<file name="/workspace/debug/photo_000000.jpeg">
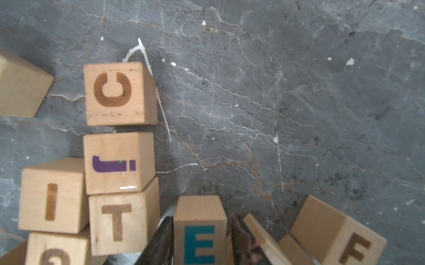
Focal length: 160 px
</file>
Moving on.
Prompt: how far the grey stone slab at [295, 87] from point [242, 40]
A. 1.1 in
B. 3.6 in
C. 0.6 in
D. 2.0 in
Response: D

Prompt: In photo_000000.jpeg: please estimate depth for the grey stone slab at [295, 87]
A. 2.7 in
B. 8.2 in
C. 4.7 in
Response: C

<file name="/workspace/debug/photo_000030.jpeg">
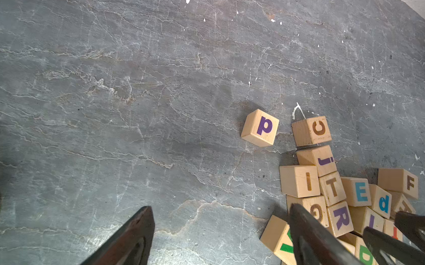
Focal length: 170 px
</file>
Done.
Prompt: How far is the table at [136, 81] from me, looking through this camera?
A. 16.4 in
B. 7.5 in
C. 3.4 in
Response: B

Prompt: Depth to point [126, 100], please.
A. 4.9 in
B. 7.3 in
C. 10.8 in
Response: B

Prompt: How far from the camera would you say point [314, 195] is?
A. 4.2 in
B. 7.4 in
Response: B

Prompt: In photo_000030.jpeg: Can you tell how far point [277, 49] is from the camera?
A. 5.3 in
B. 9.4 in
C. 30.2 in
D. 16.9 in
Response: B

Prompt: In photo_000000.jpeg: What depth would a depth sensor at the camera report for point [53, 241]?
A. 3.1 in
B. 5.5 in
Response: A

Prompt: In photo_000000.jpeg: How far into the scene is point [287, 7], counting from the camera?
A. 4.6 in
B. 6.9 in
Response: A

